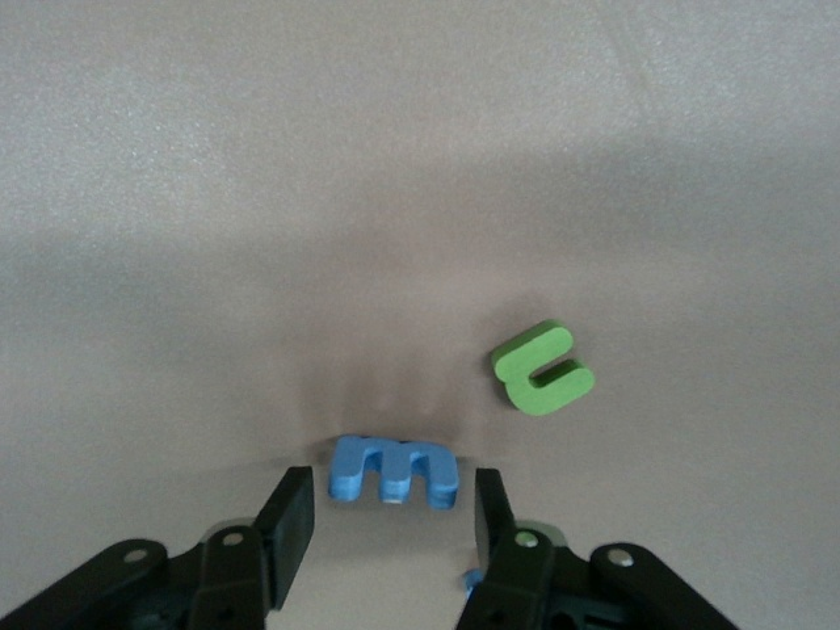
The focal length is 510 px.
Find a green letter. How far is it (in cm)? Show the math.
Location: (541, 368)
Opposite edges: (521, 333), (562, 408)
Span in the image = sqrt((562 - 521)^2 + (408 - 333)^2) = 85 px
Real span: about 2.5 cm
Depth = focal length * real span / span in the image = 510 * 2.5 / 85 = 15.0 cm
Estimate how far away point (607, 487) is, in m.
0.17
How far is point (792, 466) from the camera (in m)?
0.17
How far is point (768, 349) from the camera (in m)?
0.15
